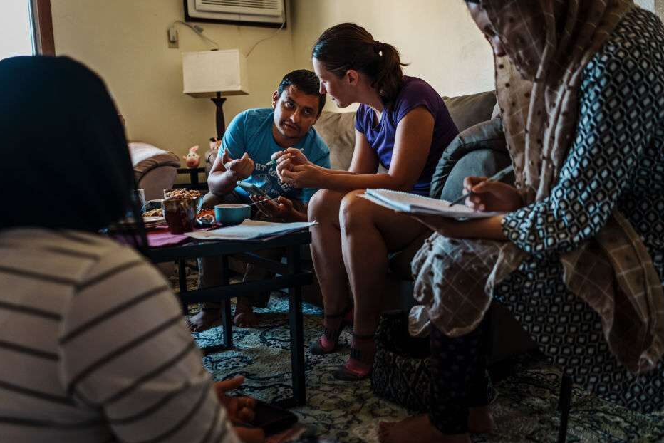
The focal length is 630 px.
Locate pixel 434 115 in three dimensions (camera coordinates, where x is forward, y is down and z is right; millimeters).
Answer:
(2004, -337, 324)

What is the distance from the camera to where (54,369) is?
54 cm

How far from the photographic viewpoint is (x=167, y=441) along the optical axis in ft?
1.84

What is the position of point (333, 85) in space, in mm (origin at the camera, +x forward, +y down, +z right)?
(2085, -446, 6)

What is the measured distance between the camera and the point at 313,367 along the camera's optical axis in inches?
77.3

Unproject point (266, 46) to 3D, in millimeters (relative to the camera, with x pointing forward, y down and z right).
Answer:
(4488, -1236, -466)

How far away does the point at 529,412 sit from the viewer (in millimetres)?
1598

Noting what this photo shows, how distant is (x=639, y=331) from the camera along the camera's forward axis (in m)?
1.15

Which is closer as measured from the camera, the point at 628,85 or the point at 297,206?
the point at 628,85

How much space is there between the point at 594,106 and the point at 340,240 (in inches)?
40.3

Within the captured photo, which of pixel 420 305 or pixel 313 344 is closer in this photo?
pixel 420 305

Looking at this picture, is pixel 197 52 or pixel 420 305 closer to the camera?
pixel 420 305

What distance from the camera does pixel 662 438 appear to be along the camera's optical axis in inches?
56.7

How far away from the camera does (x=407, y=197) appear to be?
1380mm

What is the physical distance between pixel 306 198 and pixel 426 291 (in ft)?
3.88

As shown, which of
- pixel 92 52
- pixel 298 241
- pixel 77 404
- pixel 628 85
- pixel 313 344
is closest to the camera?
pixel 77 404

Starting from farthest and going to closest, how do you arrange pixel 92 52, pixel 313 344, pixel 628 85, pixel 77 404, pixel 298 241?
pixel 92 52
pixel 313 344
pixel 298 241
pixel 628 85
pixel 77 404

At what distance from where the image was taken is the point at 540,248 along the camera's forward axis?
3.78 ft

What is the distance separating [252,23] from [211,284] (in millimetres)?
2586

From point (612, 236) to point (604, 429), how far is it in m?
0.58

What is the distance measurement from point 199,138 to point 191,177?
416mm

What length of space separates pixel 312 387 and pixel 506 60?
1026 millimetres

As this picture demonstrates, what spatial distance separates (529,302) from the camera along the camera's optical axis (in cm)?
121
